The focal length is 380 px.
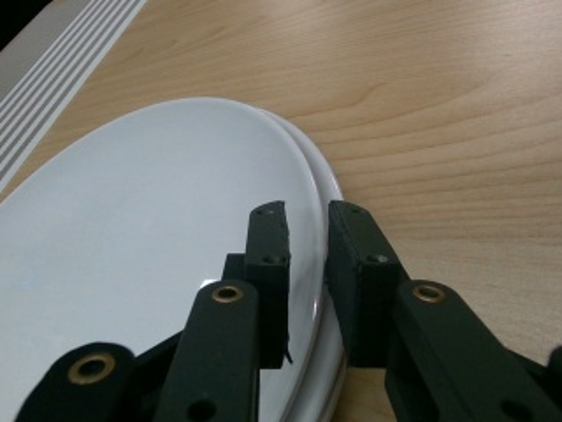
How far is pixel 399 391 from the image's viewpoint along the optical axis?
2.78 inches

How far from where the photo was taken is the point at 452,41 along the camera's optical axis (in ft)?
0.600

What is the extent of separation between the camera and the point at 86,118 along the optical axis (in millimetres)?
306

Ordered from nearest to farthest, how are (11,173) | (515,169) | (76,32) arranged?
(515,169) < (11,173) < (76,32)

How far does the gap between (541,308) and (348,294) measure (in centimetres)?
6.8

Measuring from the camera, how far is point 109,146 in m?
0.203

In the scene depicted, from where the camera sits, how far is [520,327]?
0.353ft

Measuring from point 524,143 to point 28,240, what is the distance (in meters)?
0.233

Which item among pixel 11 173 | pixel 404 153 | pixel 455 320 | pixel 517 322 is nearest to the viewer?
pixel 455 320

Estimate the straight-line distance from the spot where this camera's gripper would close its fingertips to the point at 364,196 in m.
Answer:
0.050

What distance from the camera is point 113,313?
6.67 inches

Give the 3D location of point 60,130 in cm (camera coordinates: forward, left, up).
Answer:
(31.3, 18.3, 6.6)

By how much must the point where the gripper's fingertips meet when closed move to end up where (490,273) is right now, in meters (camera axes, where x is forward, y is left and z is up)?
(0.006, -0.058, -0.013)

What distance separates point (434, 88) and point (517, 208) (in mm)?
70

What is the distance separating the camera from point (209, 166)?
0.588ft

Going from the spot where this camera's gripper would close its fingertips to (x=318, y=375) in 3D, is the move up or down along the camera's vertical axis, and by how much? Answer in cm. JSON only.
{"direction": "down", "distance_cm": 3.1}

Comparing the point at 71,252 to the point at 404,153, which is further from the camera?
the point at 71,252

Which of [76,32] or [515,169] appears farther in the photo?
[76,32]

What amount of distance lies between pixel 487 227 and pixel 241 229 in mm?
91

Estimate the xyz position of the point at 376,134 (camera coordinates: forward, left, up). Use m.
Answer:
(0.169, -0.042, 0.034)

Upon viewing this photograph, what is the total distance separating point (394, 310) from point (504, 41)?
0.511 ft

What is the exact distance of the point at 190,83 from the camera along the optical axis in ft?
0.875

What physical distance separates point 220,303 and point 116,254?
0.456 ft

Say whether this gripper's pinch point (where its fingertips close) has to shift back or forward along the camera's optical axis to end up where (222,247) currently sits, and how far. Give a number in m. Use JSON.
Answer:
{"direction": "forward", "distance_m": 0.050}

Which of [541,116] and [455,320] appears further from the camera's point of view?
[541,116]

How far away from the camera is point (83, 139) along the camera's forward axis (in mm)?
207

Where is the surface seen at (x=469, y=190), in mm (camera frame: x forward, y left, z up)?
(137, -67, 7)
